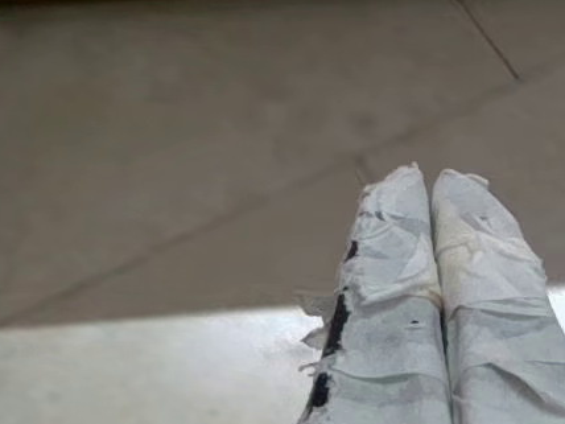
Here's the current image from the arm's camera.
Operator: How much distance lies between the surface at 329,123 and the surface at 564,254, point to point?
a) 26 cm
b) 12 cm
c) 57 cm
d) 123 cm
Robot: a)
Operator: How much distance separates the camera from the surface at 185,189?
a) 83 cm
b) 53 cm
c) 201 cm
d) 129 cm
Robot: a)
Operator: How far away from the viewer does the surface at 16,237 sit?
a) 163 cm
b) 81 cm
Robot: b)
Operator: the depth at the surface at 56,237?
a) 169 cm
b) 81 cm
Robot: b)
